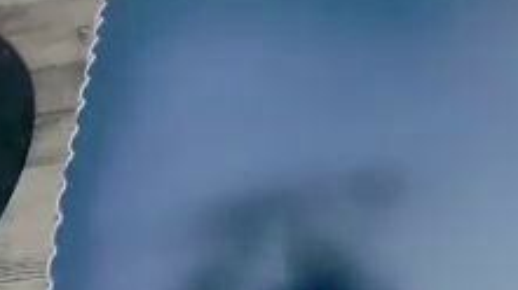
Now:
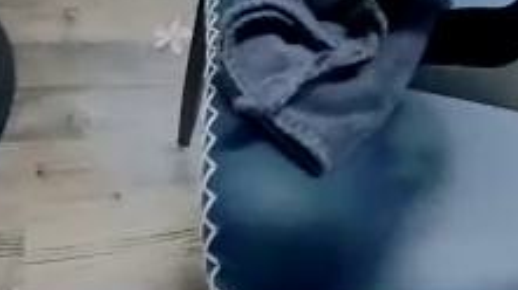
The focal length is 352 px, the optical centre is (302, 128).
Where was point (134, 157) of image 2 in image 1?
hidden
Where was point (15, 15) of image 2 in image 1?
[31, 40]
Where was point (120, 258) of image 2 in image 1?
hidden
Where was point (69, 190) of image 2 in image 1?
hidden
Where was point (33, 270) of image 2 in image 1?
hidden
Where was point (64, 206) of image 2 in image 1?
hidden
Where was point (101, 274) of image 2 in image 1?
out of view
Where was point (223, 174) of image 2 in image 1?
out of view
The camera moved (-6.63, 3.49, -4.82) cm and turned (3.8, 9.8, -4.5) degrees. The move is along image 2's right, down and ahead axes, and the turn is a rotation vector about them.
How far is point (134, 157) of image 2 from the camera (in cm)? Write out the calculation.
Same point in image 1: hidden, so can't triangulate
Depth ~ 52.6 cm
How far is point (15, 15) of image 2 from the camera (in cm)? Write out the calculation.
Same point in image 1: (31, 40)
Lens distortion: too large to triangulate
Depth ~ 55.3 cm
